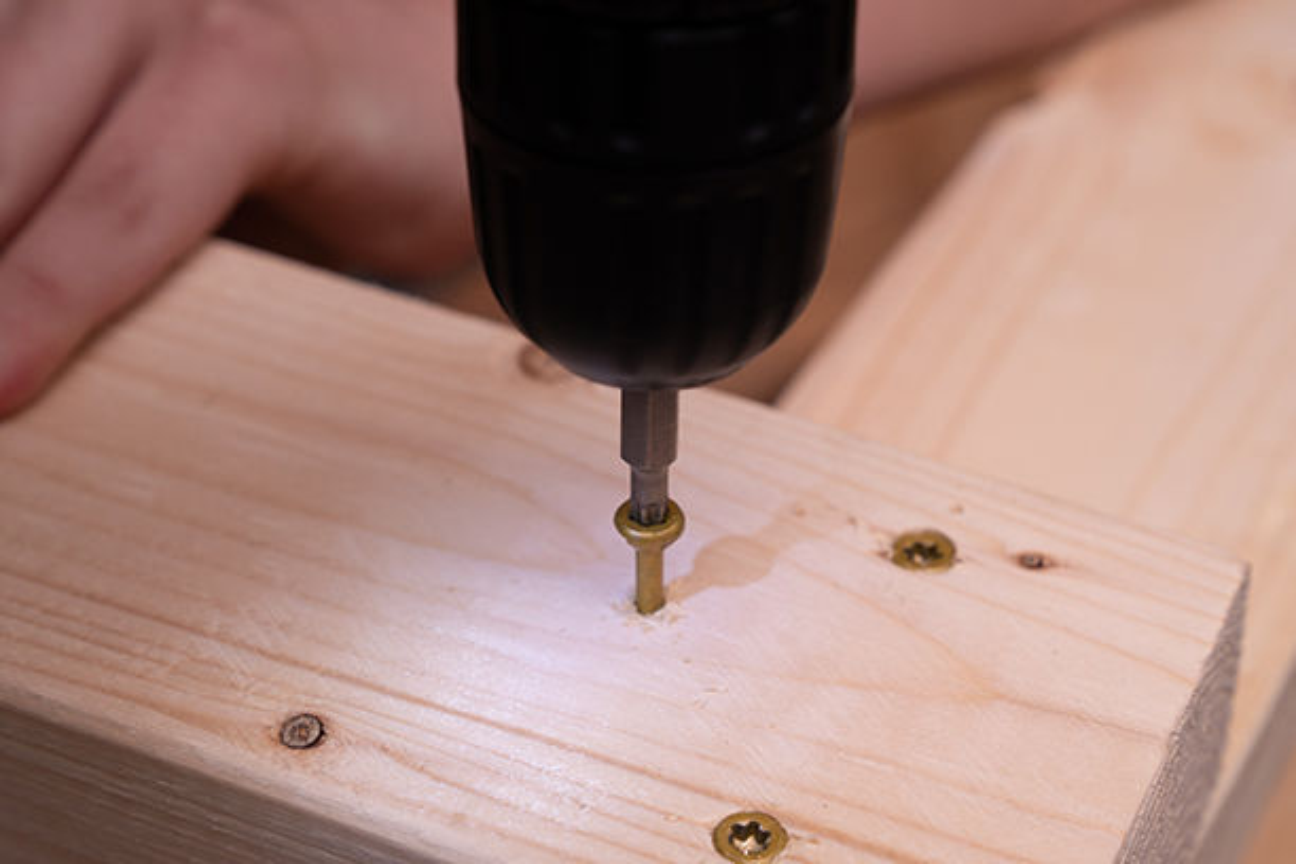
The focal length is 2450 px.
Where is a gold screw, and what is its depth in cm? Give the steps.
Position in the image: (651, 553)
Edges: (649, 613), (668, 502)
Span in the image = sqrt((668 - 649)^2 + (613 - 502)^2) = 113 px
True span ≈ 1.4 cm
Distance from the camera = focal length * true span / span in the image = 2450 * 1.4 / 113 = 30.4 cm
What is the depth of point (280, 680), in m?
0.295
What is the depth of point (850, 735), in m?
0.288
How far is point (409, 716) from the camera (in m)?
0.291
